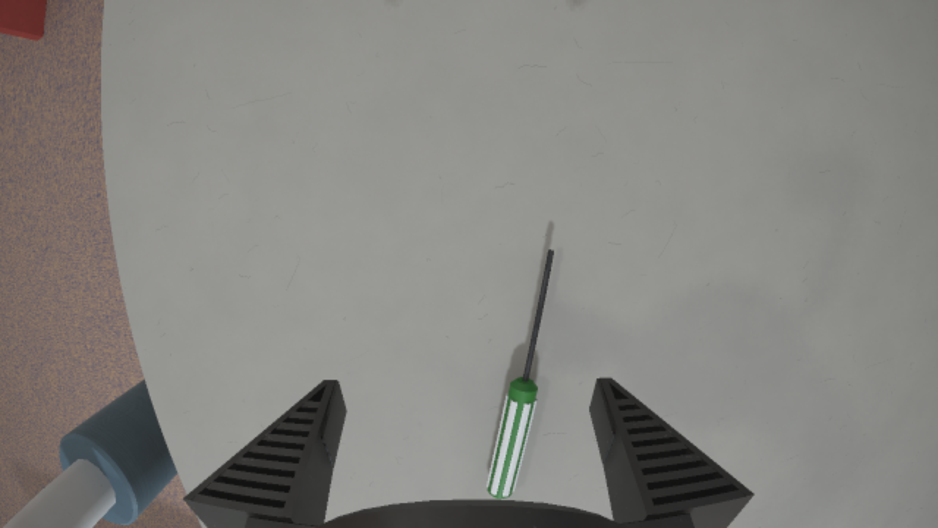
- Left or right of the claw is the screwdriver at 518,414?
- Right.
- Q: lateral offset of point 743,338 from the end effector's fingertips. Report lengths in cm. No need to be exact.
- 17 centimetres right.
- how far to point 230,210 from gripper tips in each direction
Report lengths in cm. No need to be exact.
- 13 centimetres left / 1 centimetre up / 12 centimetres forward.
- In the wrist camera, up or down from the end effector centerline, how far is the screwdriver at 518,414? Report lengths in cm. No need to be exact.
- 9 centimetres down.
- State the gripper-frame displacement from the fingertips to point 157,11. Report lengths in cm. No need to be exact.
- 19 centimetres left / 13 centimetres up / 17 centimetres forward.
